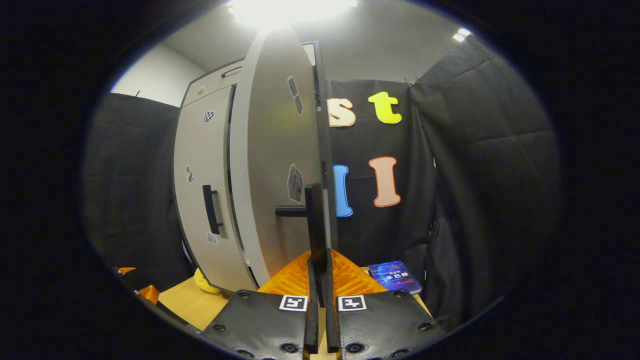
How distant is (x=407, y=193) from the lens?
903 mm

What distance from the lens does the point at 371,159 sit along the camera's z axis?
91.3 centimetres

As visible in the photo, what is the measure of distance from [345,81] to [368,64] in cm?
31.7

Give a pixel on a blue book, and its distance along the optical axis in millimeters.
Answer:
[395,277], 570 millimeters

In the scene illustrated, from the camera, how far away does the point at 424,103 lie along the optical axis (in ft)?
2.345

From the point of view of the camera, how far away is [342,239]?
0.935m

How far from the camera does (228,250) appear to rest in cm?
36.7

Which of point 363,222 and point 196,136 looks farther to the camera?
point 363,222

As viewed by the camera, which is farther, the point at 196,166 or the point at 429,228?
the point at 429,228

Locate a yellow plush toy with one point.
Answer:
(205,284)

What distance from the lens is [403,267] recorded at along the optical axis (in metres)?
0.635

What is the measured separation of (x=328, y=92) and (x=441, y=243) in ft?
4.368

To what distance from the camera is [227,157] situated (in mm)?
350

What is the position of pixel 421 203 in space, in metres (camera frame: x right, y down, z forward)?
(0.622, 0.139, 0.863)

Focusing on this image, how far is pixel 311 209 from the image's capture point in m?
0.113

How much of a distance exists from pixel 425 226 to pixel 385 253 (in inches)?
13.32

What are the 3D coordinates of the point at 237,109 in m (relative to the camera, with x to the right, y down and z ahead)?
(-0.066, -0.066, 0.101)

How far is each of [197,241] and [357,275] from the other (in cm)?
54.6

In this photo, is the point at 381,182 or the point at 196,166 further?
the point at 381,182
